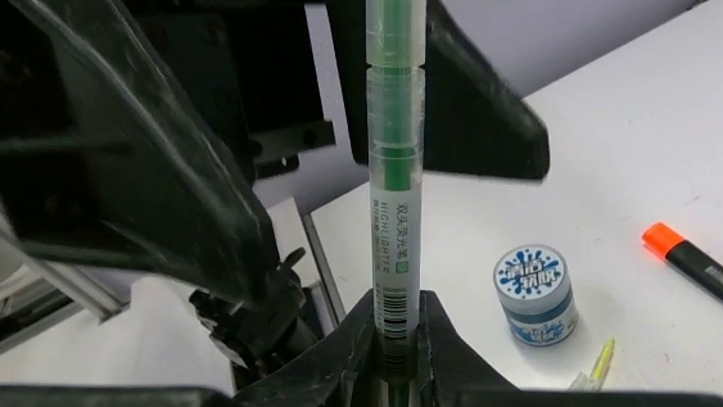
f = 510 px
- Give your best guess for how wide the blue-white cylinder at (x=531, y=276) is. Measure in cm. A rough figure will do.
- 6 cm
- How long is the blue-white cylinder at (x=531, y=276) please in cm? A rough figure will do.
- 9 cm
